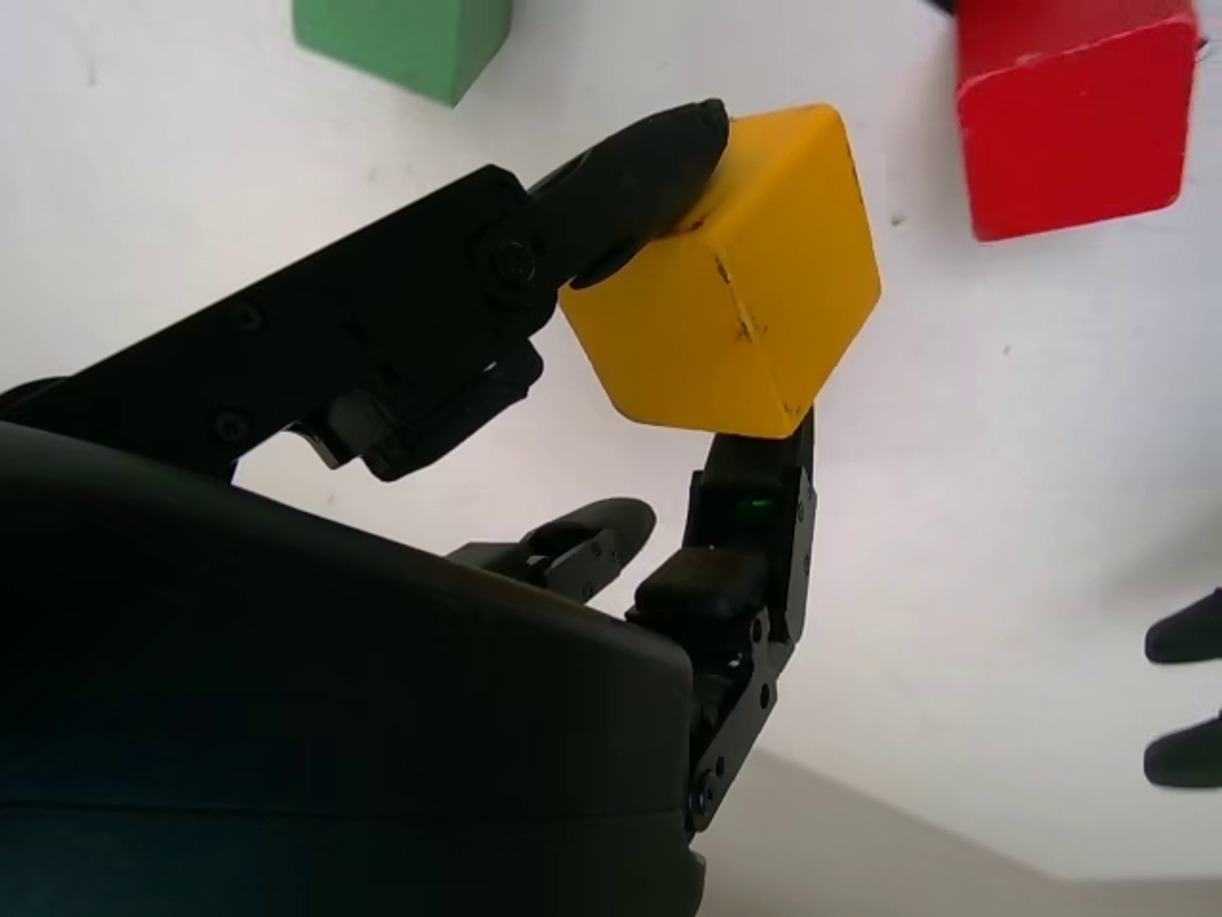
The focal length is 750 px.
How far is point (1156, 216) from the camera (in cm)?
23.7
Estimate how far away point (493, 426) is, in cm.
40.8
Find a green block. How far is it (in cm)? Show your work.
Location: (430, 46)
Edge pixels: (321, 52), (495, 52)
Size in the image = 495 − 321 = 174 px
Actual size ≈ 5.0 cm
Distance from the camera = focal length × actual size ÷ size in the image = 750 × 5.0 ÷ 174 = 21.6 cm
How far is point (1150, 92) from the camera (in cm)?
16.8
